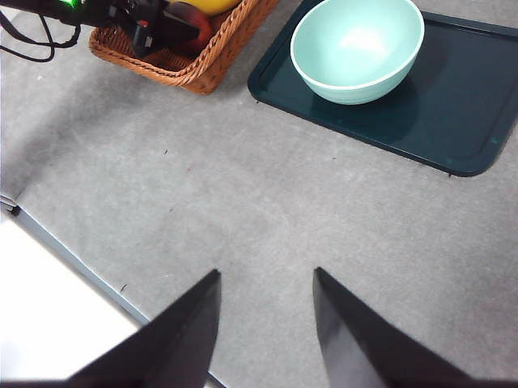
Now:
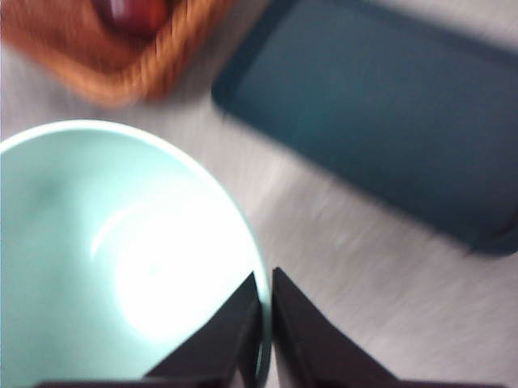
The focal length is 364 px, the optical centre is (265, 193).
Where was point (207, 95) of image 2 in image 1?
[245, 89]
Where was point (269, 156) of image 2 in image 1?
[292, 124]
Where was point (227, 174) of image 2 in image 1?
[260, 139]
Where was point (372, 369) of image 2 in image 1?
on the gripper
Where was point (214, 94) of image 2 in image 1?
[249, 86]
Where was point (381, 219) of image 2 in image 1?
[380, 159]
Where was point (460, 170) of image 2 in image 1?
[440, 118]
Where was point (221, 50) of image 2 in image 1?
[255, 56]
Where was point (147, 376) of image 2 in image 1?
on the gripper
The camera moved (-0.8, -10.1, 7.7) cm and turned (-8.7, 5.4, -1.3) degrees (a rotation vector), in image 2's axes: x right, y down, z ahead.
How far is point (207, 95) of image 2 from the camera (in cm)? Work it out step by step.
Match in image 1: (245, 89)
Lens distortion: small
Corrected for the turn = (245, 89) rotated by (8.7, -5.4, 1.3) degrees = (211, 24)
Shift in y = 24 − 95 = -71 px
Pixels from centre = 24 − 193 = -169 px
Depth = (focal length × move down − pixels from centre × move ahead) ÷ shift = (364 × (-10.1) − (-169) × 7.7) ÷ (-71) = (-3676.4 − (-1301.3)) ÷ (-71) = -2375.1 ÷ (-71) = 33.5 cm
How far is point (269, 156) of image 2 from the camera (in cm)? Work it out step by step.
Match in image 1: (292, 124)
Lens distortion: small
Corrected for the turn = (292, 124) rotated by (8.7, -5.4, 1.3) degrees = (260, 65)
Shift in y = 65 − 156 = -91 px
Pixels from centre = 65 − 193 = -128 px
Depth = (focal length × move down − pixels from centre × move ahead) ÷ shift = (364 × (-10.1) − (-128) × 7.7) ÷ (-91) = (-3676.4 − (-985.6)) ÷ (-91) = -2690.8 ÷ (-91) = 29.6 cm
